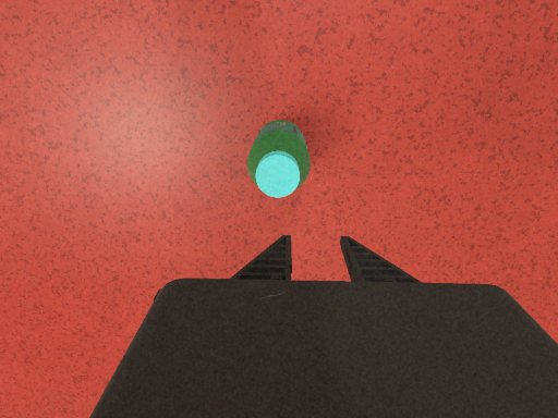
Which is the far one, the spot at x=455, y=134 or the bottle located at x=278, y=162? the spot at x=455, y=134
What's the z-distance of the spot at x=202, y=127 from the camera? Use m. 0.326 meters
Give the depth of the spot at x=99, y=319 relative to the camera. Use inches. 16.3 inches
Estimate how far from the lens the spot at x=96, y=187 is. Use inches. 13.8 inches
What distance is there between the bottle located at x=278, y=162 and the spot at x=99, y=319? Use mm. 333 millimeters
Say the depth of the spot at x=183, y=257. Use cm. 38.0 centimeters
